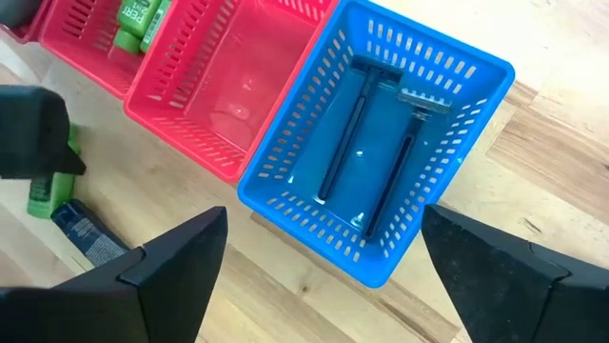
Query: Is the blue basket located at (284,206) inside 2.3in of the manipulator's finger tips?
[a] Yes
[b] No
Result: b
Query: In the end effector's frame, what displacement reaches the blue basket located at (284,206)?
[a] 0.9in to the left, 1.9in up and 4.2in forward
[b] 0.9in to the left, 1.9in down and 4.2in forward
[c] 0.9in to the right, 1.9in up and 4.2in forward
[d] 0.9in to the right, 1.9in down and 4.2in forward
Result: b
